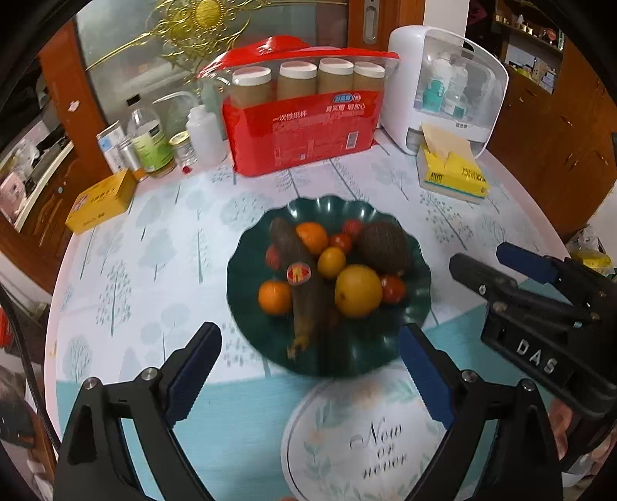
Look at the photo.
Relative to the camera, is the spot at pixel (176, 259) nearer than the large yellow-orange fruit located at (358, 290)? no
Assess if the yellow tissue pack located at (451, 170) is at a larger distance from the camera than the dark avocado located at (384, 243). yes
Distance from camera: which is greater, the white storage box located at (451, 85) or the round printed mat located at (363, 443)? white storage box
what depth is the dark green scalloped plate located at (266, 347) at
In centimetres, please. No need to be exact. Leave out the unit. 23
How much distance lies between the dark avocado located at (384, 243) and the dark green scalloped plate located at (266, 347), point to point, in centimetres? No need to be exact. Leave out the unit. 17
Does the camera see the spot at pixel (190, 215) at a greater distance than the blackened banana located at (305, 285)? yes
